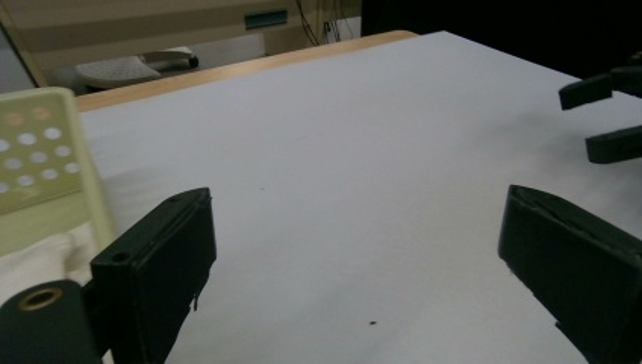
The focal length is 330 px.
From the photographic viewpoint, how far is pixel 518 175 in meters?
0.303

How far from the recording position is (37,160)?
0.795 ft

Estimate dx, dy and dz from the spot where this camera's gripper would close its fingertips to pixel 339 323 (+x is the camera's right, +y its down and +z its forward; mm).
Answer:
(1, 76, 79)

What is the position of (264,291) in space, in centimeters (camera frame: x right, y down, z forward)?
(-3.6, 6.9, 20.7)

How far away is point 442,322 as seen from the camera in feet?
0.641

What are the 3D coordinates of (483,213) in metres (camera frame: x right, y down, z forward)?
(0.131, 0.025, 0.265)

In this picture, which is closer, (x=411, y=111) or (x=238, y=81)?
(x=411, y=111)

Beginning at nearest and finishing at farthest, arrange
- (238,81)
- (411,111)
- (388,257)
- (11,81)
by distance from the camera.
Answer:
(388,257) < (411,111) < (238,81) < (11,81)

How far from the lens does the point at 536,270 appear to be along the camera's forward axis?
0.253 ft

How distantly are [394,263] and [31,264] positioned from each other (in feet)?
0.717

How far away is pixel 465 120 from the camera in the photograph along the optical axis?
0.374m

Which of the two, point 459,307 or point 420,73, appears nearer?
point 459,307

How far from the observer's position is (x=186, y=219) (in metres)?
0.076

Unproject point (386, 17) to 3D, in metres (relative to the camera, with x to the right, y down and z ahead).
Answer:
(0.275, -0.692, 1.375)

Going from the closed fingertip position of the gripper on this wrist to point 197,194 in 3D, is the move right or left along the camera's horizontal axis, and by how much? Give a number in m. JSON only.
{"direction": "left", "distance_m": 0.042}

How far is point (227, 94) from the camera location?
40.4 cm

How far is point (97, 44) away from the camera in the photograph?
1.154 metres

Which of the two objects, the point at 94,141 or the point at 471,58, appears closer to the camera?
the point at 94,141

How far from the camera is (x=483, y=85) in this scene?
0.448 metres

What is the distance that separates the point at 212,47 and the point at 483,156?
2162 millimetres

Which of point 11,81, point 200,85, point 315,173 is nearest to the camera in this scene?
point 315,173

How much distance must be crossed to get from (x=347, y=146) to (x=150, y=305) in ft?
0.921

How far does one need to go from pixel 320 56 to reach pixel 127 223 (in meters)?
0.422

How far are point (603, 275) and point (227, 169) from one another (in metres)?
0.275

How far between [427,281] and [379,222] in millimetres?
57

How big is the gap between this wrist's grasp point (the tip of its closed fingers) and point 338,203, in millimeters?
155

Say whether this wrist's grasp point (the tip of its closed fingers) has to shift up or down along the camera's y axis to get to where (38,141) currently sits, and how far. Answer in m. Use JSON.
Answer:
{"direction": "up", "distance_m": 0.037}
